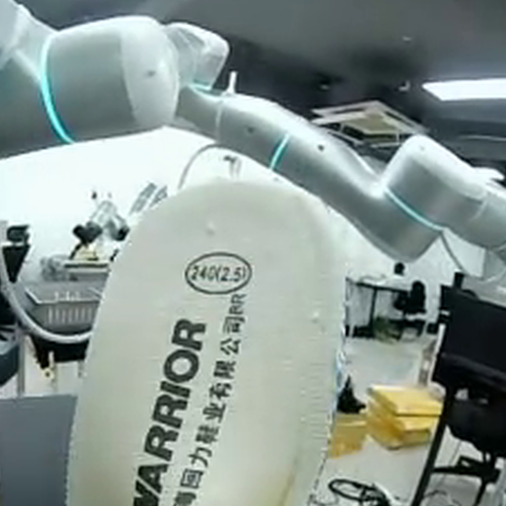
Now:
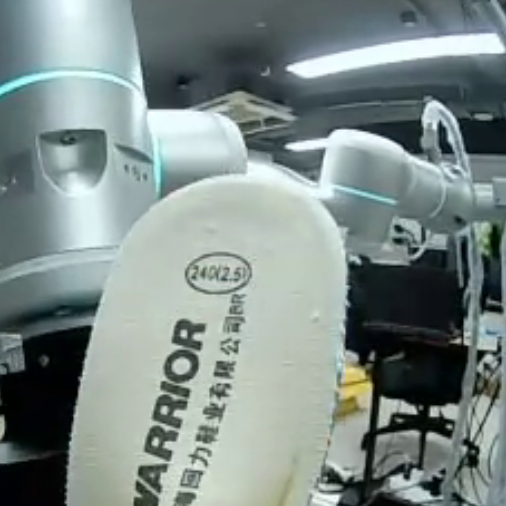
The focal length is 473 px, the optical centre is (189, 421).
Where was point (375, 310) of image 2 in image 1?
[460, 345]
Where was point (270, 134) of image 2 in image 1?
hidden
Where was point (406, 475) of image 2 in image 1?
out of view
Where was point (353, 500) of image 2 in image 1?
out of view
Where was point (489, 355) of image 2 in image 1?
out of view
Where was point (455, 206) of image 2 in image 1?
out of view
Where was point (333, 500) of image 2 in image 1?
out of view
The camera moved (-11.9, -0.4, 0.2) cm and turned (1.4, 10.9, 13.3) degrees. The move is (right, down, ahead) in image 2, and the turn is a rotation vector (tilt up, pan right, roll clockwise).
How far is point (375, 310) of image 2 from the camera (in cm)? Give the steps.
Same point in image 1: (460, 345)
Lens distortion: too large to triangulate
Depth by eye ≈ 167.2 cm
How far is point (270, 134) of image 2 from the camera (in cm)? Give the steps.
Same point in image 1: hidden, so can't triangulate
Depth by eye ≈ 521.6 cm
